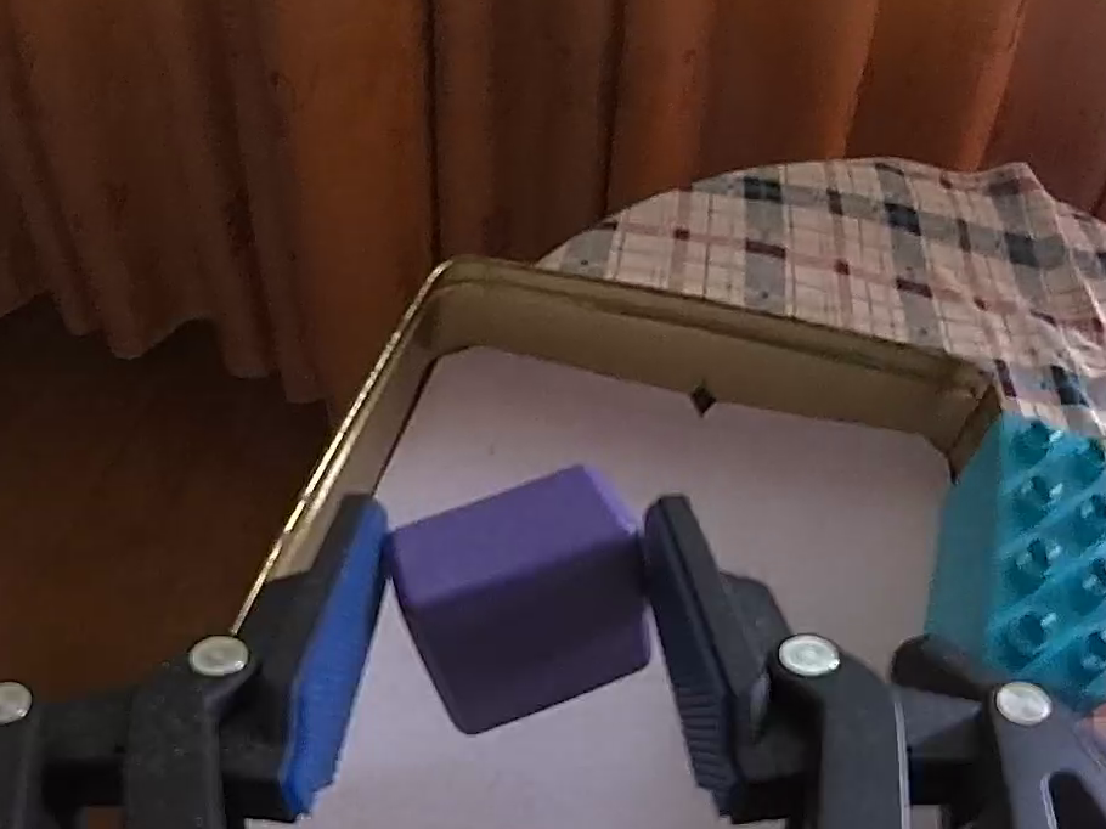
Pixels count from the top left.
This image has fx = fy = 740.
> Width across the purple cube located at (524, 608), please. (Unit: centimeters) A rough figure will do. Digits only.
4
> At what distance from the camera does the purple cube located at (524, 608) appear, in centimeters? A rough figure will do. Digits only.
11
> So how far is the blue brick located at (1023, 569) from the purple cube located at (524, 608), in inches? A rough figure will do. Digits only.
4
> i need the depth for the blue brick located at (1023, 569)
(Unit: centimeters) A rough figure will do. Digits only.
11
